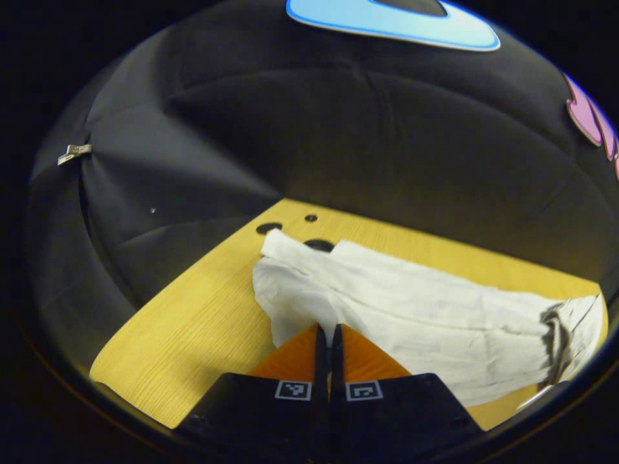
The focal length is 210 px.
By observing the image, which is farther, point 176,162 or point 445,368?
point 176,162

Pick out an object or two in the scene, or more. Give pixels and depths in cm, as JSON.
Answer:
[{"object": "trousers", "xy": [421, 309], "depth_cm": 19.3}]

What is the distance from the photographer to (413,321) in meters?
0.184

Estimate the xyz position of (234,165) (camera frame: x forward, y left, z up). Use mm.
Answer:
(380, 155, 151)

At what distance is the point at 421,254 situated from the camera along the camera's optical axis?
27.6cm

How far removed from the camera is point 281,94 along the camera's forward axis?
228mm

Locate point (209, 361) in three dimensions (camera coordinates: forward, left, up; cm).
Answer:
(14.3, 10.0, -13.7)

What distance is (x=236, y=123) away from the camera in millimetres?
297

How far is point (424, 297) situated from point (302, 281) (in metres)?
0.148

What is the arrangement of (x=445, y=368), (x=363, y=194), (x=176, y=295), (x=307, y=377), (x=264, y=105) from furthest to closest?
(x=363, y=194)
(x=264, y=105)
(x=176, y=295)
(x=445, y=368)
(x=307, y=377)

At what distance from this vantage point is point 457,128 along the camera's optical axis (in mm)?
166

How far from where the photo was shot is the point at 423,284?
0.735ft

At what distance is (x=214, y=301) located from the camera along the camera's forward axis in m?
0.209

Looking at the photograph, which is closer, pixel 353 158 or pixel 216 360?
pixel 216 360

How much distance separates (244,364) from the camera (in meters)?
0.146

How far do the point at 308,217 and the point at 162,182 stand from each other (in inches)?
13.21

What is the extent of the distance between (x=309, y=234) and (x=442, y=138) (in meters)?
0.247

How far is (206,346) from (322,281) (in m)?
0.157
